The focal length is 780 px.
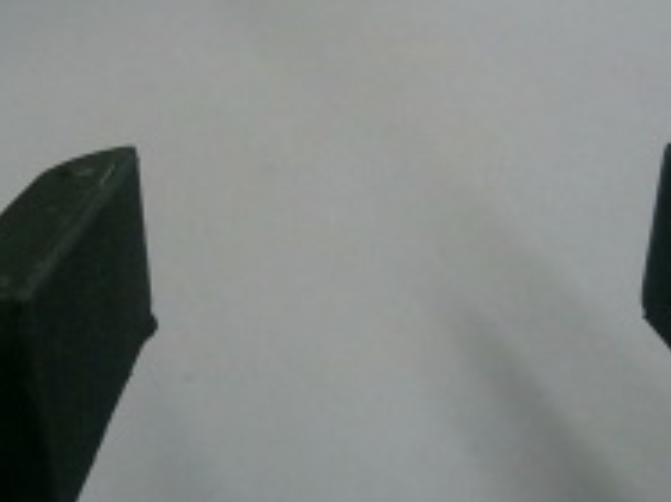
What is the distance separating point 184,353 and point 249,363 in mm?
18

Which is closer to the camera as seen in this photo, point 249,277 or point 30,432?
point 30,432

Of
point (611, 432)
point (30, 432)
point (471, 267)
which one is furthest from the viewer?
point (471, 267)

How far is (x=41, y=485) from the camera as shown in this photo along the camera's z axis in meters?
0.075

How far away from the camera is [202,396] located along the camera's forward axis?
18.1 centimetres

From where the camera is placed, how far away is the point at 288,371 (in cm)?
17.7

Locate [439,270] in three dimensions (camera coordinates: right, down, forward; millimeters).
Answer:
(24, 4, 179)

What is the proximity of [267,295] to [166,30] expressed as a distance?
121mm

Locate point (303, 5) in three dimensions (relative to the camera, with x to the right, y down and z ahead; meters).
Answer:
(-0.010, -0.080, 0.249)

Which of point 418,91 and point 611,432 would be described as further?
point 418,91

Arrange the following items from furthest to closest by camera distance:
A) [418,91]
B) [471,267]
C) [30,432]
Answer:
[418,91]
[471,267]
[30,432]

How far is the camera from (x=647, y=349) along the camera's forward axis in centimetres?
15.4

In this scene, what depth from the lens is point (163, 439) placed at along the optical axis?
17.8cm

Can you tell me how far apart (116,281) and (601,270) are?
111 millimetres

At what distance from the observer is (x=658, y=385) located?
150mm

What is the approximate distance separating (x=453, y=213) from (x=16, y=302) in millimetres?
131

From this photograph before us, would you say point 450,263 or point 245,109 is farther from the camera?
point 245,109

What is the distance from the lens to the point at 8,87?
27.5 centimetres

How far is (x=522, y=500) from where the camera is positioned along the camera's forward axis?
0.147 meters

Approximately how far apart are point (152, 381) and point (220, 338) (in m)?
0.019

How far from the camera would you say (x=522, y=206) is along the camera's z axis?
182 mm

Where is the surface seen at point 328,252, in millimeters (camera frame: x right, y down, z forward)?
(-2, 0, 192)

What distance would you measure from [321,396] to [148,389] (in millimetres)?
44
